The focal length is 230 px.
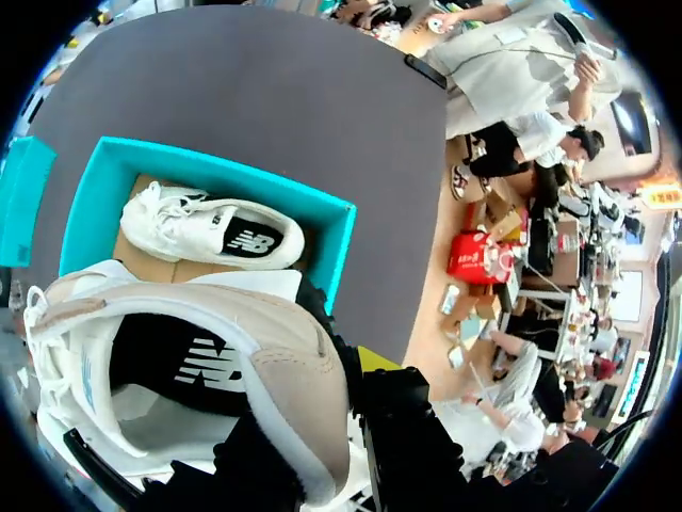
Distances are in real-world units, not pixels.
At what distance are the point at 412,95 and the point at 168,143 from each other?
577mm

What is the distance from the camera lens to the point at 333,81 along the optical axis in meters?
0.38

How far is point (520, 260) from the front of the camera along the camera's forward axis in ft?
4.59

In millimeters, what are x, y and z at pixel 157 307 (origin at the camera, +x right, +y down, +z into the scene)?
(-70, 18, 65)

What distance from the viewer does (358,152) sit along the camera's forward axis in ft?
1.30

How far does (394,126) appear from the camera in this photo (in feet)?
1.41

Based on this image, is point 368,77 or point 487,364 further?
point 487,364

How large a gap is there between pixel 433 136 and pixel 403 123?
3.60 inches

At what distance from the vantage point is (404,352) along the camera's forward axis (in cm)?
42.6

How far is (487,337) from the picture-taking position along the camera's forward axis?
1506 millimetres

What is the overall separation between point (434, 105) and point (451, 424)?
7.680 feet

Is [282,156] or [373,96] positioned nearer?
[282,156]

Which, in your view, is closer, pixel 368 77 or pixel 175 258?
pixel 175 258

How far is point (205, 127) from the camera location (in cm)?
30.3

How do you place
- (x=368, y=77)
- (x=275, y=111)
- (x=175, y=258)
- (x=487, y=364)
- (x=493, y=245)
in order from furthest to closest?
1. (x=487, y=364)
2. (x=493, y=245)
3. (x=368, y=77)
4. (x=275, y=111)
5. (x=175, y=258)

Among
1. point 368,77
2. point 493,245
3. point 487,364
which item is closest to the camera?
point 368,77

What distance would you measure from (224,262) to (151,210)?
0.13 meters

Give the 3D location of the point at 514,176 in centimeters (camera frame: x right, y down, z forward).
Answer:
(178.5, -86.3, 166.7)

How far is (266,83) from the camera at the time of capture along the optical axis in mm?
337

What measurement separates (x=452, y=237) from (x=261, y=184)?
1.51 m

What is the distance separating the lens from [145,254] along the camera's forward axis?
0.27m

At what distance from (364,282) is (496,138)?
1480mm

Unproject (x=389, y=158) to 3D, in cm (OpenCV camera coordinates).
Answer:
(10.3, -21.0, 42.0)
